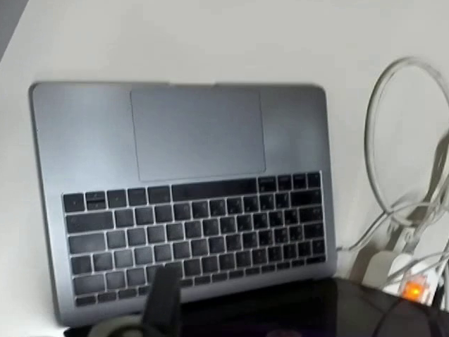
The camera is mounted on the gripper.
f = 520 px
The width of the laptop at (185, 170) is 20.8 centimeters.
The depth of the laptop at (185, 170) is 49.8 centimeters.
